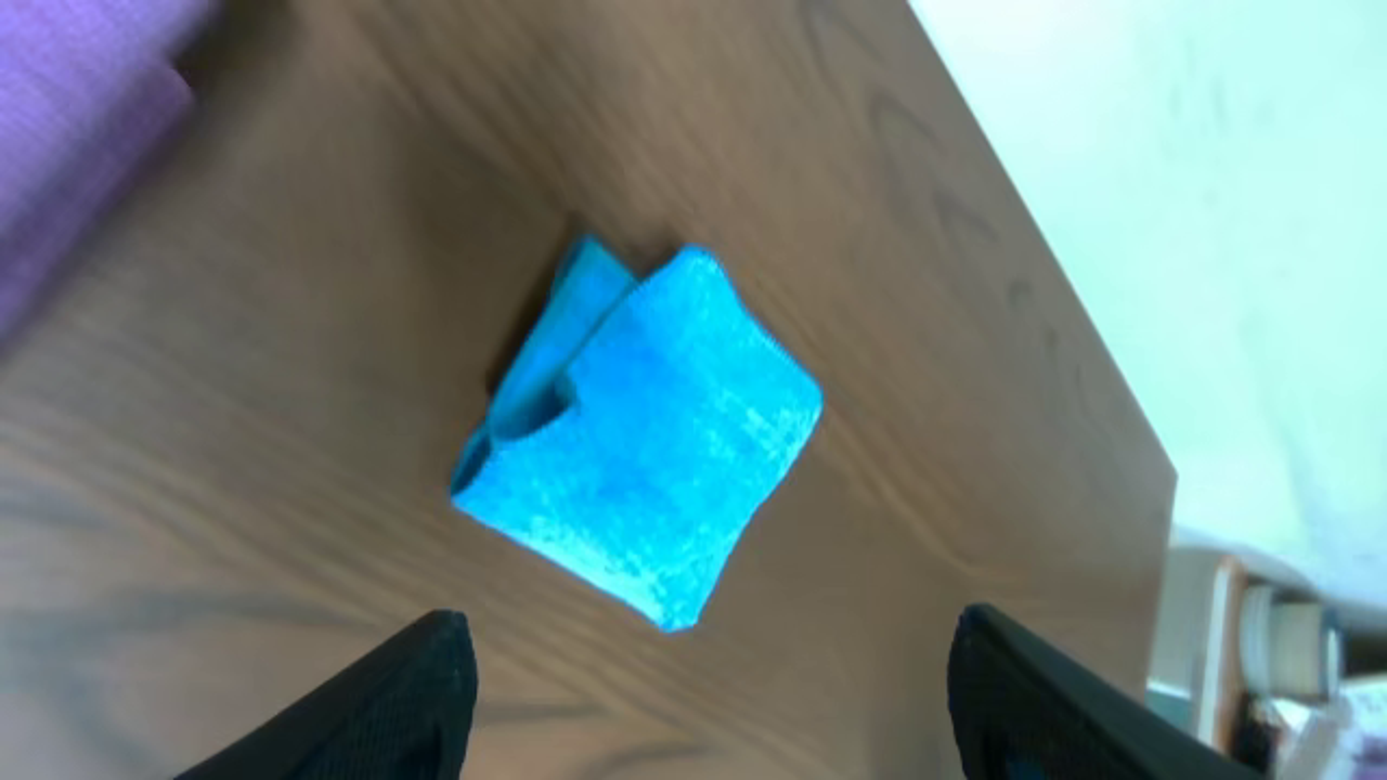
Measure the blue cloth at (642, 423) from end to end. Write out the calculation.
Physical span ≈ 14.5 cm
Edge pixels: (560, 563), (727, 281)
Span in the image = √((727 - 560)² + (563 - 281)²) = 328 px
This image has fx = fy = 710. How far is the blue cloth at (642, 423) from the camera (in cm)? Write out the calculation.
Distance = focal length × physical span / span in the image = 710 × 14.5 / 328 = 31.4 cm
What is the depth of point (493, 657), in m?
0.300
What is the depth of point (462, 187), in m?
0.293
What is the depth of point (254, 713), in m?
0.241
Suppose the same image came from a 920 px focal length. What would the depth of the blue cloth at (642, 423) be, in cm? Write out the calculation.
Distance = focal length × physical span / span in the image = 920 × 14.5 / 328 = 40.7 cm
